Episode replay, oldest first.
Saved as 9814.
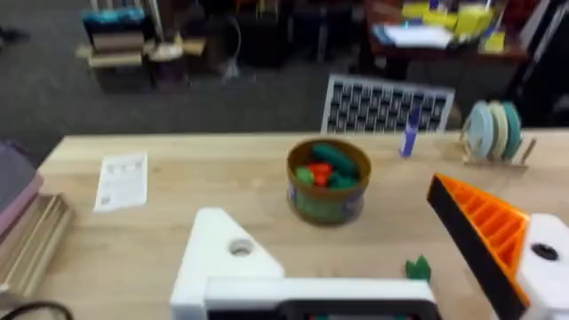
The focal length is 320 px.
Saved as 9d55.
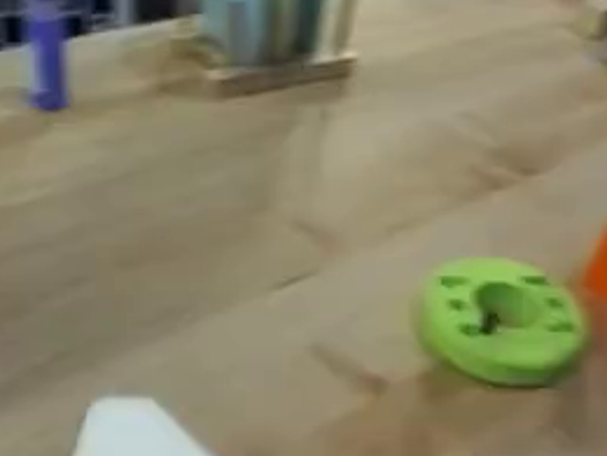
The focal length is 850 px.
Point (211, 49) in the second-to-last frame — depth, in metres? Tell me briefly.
It's 3.15 meters away.
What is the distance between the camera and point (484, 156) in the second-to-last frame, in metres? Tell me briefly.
Roughly 0.64 meters.
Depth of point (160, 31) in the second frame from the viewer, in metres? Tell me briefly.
Roughly 0.71 meters.
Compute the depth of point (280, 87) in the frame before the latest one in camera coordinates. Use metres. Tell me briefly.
The camera is 3.04 meters from point (280, 87) in the frame before the latest one.
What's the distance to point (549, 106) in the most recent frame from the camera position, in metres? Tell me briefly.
That's 0.70 meters.
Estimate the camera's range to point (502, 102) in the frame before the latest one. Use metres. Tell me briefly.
Looks like 2.58 meters.
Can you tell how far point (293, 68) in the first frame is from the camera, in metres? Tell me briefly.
Roughly 3.37 meters.
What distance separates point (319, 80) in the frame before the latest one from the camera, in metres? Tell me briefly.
That's 3.15 meters.
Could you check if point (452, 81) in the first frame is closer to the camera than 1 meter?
No.
